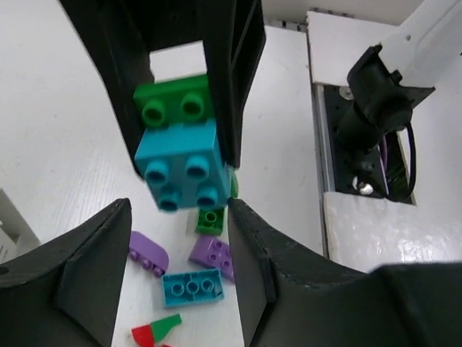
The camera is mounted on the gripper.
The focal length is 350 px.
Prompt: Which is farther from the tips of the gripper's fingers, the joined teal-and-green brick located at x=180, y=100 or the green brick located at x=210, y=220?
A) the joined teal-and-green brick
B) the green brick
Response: B

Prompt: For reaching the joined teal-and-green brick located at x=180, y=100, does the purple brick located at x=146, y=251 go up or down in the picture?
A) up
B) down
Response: A

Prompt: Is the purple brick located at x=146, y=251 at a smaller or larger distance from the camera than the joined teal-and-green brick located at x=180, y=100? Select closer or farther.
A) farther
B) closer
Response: A

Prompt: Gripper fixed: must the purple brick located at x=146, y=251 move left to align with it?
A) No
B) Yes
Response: A

